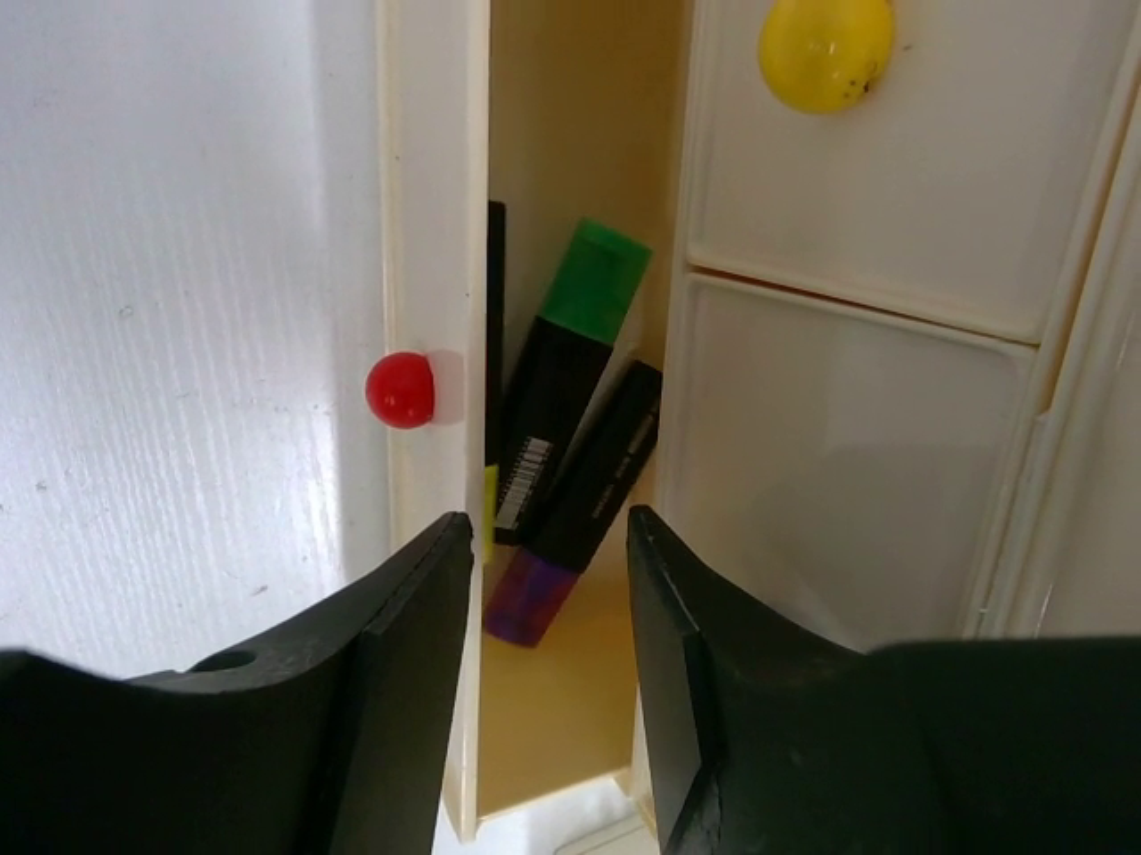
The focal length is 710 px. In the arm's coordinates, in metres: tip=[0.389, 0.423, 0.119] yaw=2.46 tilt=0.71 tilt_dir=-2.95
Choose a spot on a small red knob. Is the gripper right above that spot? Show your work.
Small red knob: at (398, 387)
Where the gripper would land: (423, 413)
Error right in the image ≈ -0.018 m
Error up in the image ≈ 0.023 m
Image right, in the arm's axes = (cos(yaw), sin(yaw)) = (cos(2.46), sin(2.46)) = (-0.777, 0.630)
Image up, in the arm's axes = (-sin(yaw), cos(yaw)) = (-0.630, -0.777)
Move = error right × image right + error up × image up = -0.018 × (-0.777, 0.630) + 0.023 × (-0.630, -0.777) = (-0.001, -0.029) m
New position = tip + move = (0.389, 0.423) + (-0.001, -0.029) = (0.388, 0.394) m
Length of the move = √((-0.001)² + (-0.029)²) = 0.029 m
Lined up (within 0.02 m)? 0.029 ≥ 0.02, so no
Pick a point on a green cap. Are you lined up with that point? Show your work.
Green cap: at (603, 266)
Where the gripper would land: (423, 413)
Error right in the image ≈ 0.050 m
Error up in the image ≈ 0.045 m
Image right, in the arm's axes = (cos(yaw), sin(yaw)) = (cos(2.46), sin(2.46)) = (-0.777, 0.630)
Image up, in the arm's axes = (-sin(yaw), cos(yaw)) = (-0.630, -0.777)
Move = error right × image right + error up × image up = 0.050 × (-0.777, 0.630) + 0.045 × (-0.630, -0.777) = (-0.067, -0.003) m
New position = tip + move = (0.389, 0.423) + (-0.067, -0.003) = (0.322, 0.420) m
Length of the move = √((-0.067)² + (-0.003)²) = 0.067 m
Lined up (within 0.02 m)? 0.067 ≥ 0.02, so no
